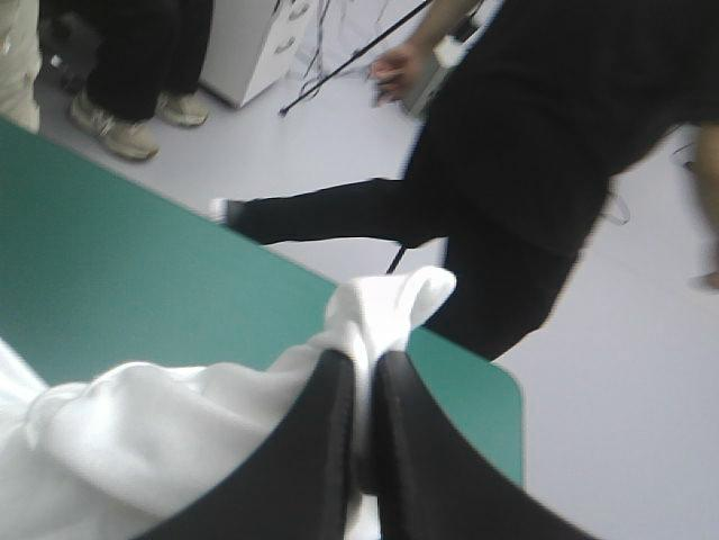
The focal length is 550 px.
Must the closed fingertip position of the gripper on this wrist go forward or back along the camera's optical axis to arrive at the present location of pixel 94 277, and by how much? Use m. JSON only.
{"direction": "forward", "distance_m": 0.481}

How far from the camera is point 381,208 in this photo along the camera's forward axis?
103.4 cm

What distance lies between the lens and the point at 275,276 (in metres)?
0.721

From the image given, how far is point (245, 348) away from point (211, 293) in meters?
0.080

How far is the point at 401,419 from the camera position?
0.089 m

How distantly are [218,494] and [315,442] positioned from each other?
17mm

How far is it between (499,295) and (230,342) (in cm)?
43.4

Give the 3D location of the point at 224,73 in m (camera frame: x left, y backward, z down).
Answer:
(0.452, -1.877, -0.573)

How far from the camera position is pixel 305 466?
0.075m

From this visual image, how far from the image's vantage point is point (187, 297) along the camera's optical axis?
0.639 meters

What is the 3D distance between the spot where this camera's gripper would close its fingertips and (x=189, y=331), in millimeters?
528

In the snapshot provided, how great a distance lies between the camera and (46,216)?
627 mm

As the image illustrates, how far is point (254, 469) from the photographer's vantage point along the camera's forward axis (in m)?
0.074

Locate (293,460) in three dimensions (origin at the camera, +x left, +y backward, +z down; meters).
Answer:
(0.009, -0.077, 0.030)

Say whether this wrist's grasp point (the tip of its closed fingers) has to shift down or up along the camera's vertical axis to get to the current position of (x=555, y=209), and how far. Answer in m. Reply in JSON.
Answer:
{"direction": "up", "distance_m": 0.079}

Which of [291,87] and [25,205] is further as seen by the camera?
[291,87]

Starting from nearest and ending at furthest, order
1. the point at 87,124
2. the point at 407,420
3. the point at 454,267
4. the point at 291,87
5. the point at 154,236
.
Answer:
the point at 407,420 → the point at 154,236 → the point at 454,267 → the point at 87,124 → the point at 291,87

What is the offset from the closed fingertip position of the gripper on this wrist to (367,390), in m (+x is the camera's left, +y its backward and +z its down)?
(0.000, 0.015, -0.004)

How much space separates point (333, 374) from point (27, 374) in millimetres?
511

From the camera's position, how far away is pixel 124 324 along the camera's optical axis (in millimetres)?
583

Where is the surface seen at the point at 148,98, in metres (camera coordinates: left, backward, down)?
(0.571, -1.523, -0.396)

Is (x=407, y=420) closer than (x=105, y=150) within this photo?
Yes

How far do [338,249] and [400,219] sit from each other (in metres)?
0.751

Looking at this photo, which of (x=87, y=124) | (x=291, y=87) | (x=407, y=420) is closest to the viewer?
(x=407, y=420)

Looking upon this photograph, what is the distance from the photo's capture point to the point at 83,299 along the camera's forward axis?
0.581 m

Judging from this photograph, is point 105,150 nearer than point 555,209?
No

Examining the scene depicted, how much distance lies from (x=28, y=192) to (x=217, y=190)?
1118 mm
